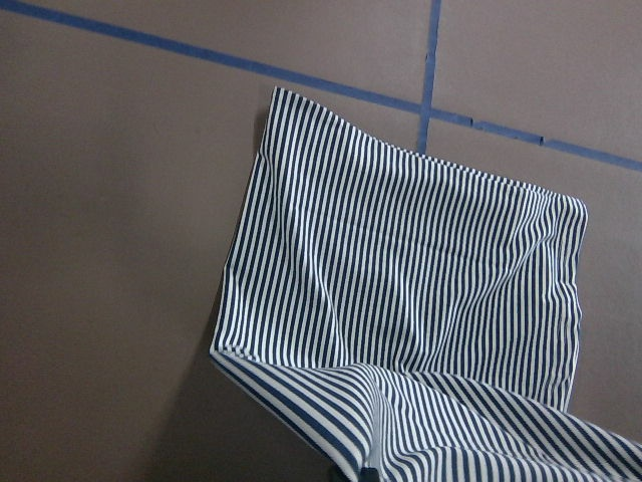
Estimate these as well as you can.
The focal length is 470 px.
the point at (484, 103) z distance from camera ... 44.1 centimetres.
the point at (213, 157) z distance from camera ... 37.6 centimetres.
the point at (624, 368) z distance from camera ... 43.1 centimetres.
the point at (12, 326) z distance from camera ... 32.6 centimetres.
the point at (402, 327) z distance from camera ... 37.3 centimetres.
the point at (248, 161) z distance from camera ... 38.2 centimetres.
